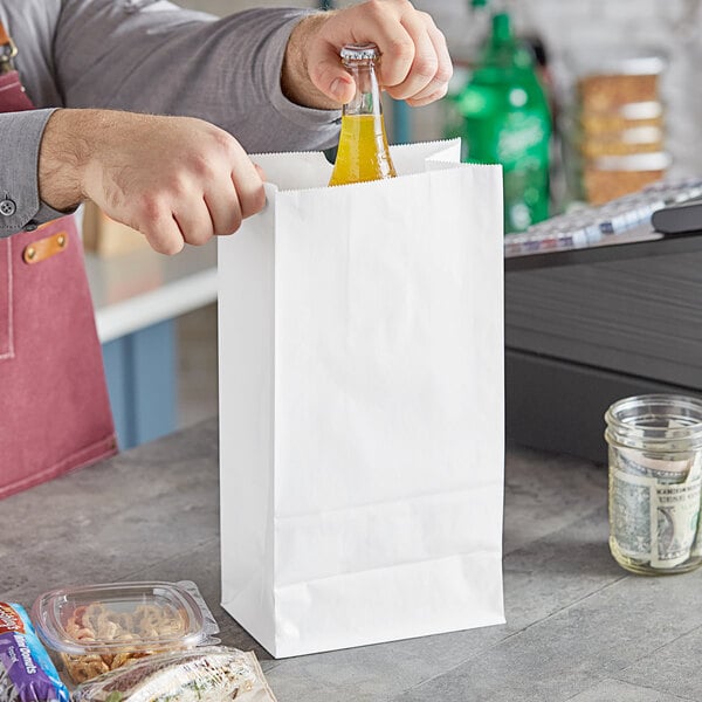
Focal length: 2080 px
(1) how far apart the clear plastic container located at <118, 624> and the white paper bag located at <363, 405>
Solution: approximately 0.7 feet
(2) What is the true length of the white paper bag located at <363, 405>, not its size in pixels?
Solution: approximately 1.0 feet
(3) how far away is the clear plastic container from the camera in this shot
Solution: approximately 4.3 feet
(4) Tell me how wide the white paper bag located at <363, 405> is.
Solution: approximately 0.6 feet
